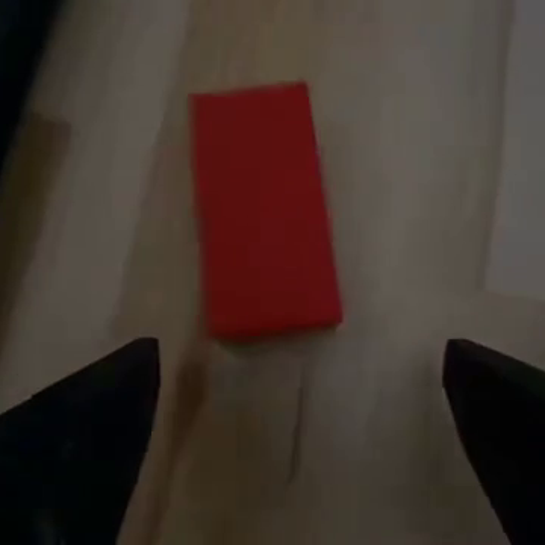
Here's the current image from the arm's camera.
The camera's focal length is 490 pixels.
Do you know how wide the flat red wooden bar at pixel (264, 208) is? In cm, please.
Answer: 3.1 cm.
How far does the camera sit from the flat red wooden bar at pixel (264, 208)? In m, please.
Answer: 0.118 m.
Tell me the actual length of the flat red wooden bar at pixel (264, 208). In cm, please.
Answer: 6.4 cm.
